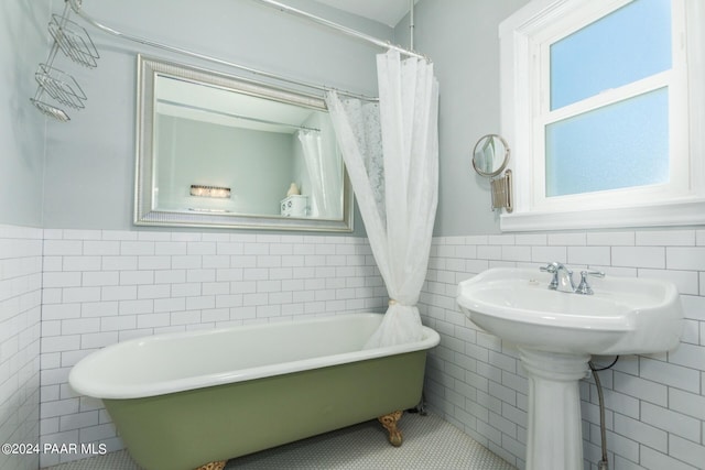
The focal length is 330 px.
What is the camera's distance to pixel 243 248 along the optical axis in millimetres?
2074

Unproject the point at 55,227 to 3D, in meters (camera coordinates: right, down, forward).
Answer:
(-1.51, -0.04, 1.66)

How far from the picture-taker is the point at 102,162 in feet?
5.75

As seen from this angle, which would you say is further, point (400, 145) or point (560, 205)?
point (400, 145)

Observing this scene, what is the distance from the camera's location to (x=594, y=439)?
134 centimetres

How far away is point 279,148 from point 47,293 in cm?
147

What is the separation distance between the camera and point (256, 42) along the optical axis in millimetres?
2127

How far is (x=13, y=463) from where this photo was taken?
1.33 m

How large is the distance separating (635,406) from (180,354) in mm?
2089

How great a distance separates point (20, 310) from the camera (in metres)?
1.38

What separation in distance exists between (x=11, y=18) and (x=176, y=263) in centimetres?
123

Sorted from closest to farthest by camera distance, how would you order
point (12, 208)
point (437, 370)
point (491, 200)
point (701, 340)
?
1. point (701, 340)
2. point (12, 208)
3. point (491, 200)
4. point (437, 370)

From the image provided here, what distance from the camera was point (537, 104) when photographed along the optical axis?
5.50ft

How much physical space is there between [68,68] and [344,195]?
1.69 meters

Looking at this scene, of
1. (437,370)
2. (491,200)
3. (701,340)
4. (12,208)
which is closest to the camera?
(701,340)

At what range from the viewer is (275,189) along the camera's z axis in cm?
219

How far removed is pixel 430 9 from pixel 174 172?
78.2 inches

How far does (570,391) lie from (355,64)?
93.2 inches

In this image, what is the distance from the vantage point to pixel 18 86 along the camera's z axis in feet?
4.45

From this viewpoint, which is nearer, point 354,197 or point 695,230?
point 695,230

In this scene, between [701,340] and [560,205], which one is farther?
[560,205]

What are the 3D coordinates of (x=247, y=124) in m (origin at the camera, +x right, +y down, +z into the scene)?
(-0.69, -0.72, 2.13)

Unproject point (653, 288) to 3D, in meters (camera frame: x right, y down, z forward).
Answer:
(1.03, 0.18, 1.12)
